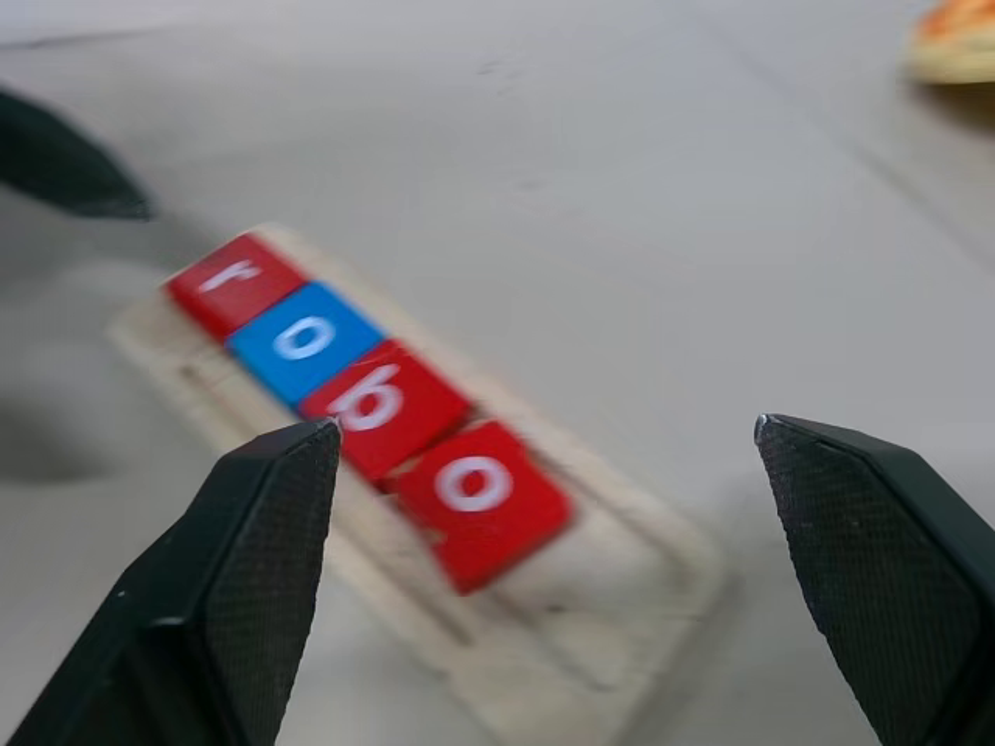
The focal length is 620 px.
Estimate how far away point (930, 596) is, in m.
0.062
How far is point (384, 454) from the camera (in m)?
0.139
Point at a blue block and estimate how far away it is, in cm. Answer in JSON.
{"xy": [302, 342], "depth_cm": 15.5}
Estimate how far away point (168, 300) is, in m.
0.178
